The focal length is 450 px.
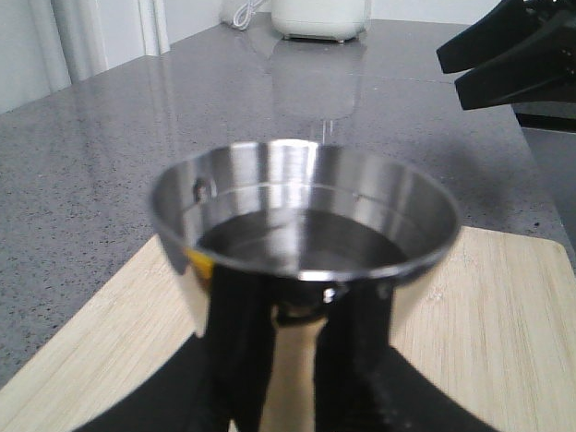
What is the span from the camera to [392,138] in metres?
0.534

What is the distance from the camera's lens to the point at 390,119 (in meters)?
0.587

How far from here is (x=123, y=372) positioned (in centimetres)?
22.9

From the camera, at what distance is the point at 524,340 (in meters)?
0.250

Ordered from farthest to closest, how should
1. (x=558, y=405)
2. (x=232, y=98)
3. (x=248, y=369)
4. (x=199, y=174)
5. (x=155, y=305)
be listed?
(x=232, y=98) > (x=155, y=305) > (x=558, y=405) > (x=199, y=174) > (x=248, y=369)

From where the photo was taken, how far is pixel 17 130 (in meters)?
0.525

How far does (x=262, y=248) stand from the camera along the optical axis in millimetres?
102

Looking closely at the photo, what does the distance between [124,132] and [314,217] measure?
0.475 meters

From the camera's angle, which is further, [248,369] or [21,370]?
[21,370]

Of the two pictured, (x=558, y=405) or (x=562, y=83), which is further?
(x=562, y=83)

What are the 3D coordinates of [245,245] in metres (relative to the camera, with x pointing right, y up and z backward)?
(-0.009, -0.006, -0.100)

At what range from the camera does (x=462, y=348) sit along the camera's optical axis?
245mm

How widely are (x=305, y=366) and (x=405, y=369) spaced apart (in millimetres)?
21

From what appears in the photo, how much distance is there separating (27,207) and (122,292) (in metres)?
0.172

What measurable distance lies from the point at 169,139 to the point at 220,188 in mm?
441

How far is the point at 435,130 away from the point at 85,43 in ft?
1.757

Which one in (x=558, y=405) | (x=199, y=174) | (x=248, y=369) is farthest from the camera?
(x=558, y=405)

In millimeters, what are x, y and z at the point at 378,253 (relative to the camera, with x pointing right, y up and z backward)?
(20, -8, -99)

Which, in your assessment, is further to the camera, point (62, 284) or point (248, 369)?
point (62, 284)

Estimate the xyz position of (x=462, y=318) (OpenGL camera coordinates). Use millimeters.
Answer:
(99, -58, -263)

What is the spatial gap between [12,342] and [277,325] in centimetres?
26.4

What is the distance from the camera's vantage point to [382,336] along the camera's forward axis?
0.212ft

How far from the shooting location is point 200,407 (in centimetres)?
6.4
